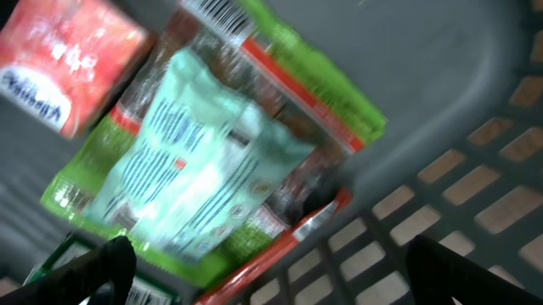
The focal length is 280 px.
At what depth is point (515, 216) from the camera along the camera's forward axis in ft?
0.39

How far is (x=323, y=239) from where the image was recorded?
7.67 inches

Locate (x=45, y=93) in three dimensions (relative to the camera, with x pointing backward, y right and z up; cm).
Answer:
(-14.7, -12.1, 3.2)

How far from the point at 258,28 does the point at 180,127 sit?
0.215ft

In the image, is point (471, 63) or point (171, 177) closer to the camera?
point (171, 177)

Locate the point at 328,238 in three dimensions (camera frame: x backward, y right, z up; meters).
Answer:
(-0.192, 0.040, -0.060)

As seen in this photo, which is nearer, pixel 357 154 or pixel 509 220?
pixel 509 220

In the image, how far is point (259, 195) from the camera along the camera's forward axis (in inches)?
6.03

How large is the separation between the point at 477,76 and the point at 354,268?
0.468ft

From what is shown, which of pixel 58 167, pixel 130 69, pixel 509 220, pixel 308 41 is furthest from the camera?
pixel 58 167

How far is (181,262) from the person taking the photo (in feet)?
0.60

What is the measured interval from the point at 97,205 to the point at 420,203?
0.638 ft

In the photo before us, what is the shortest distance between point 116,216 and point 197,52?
10.7 centimetres

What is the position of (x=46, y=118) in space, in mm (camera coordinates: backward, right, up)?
(-151, -124, 19)

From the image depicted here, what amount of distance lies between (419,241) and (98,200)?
174mm

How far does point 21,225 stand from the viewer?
198 millimetres

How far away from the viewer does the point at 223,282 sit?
0.20 metres

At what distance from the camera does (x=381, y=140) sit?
185 mm

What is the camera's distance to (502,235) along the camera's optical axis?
0.12m

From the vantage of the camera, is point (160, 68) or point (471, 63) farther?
point (471, 63)

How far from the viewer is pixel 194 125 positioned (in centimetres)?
13.5

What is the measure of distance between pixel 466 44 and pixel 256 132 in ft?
0.47

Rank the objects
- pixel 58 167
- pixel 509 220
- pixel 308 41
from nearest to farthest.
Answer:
pixel 509 220
pixel 308 41
pixel 58 167
